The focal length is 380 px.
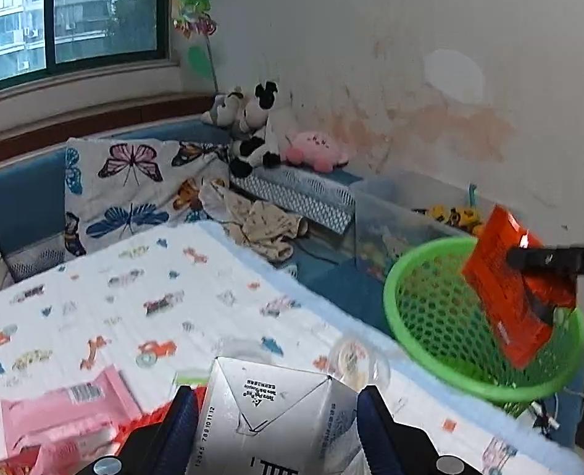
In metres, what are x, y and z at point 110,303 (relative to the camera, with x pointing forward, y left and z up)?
(0.427, 0.225, -0.076)

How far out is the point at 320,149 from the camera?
1296 millimetres

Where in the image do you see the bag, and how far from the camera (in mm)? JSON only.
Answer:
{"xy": [510, 291], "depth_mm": 262}

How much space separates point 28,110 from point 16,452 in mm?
1791

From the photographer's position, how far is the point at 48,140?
123.2 centimetres

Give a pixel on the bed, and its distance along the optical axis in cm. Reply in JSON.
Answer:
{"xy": [90, 311], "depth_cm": 40.9}

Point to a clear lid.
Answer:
(357, 361)

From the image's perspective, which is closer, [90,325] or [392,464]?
[392,464]

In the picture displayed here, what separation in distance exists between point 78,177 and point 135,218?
0.234m

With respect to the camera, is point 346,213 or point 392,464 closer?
point 392,464

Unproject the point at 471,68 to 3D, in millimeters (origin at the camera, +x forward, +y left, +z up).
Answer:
(923, -506, 497)

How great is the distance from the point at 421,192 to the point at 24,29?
199.5 centimetres

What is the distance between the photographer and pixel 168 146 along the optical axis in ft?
4.073

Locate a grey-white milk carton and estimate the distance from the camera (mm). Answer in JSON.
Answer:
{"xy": [276, 472], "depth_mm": 89}

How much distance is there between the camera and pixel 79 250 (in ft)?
3.384

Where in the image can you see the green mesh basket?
[436,311]

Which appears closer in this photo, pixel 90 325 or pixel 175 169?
pixel 90 325

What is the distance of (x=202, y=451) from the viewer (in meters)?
0.100

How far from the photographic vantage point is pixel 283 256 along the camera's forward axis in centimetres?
111.6

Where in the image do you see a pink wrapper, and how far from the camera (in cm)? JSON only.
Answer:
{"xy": [72, 416], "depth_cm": 23.9}

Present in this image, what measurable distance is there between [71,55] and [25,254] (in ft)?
4.058

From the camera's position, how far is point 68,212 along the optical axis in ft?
3.444

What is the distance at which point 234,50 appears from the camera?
1581mm
